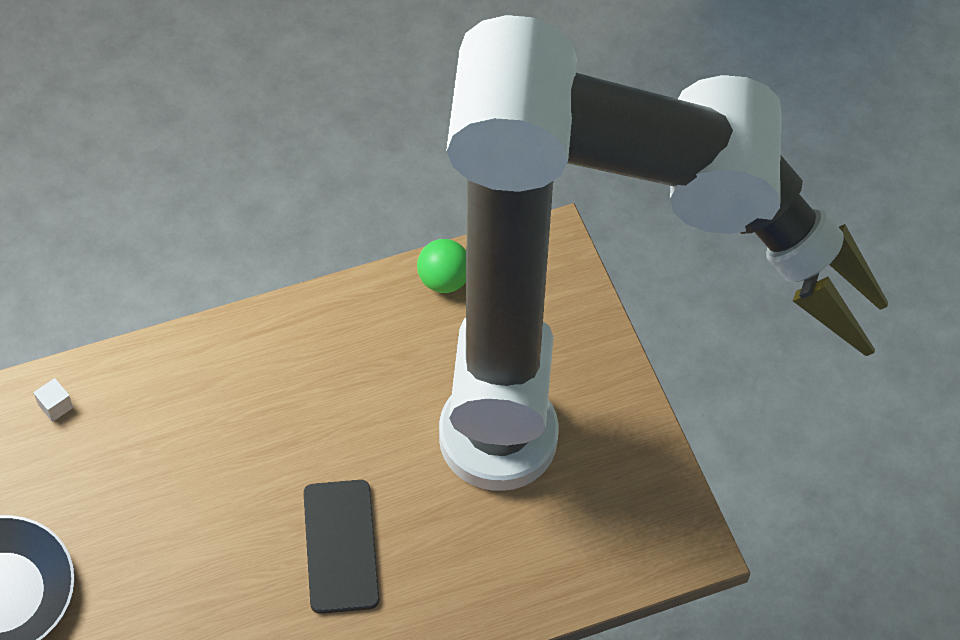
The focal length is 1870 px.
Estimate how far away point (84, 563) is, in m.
2.116
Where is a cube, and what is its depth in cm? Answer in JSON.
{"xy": [53, 400], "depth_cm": 219.0}
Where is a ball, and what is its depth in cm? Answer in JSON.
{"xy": [442, 265], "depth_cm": 226.3}
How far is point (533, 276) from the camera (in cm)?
185.1
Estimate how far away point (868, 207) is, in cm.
338.6
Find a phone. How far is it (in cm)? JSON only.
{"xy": [340, 546], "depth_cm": 212.4}
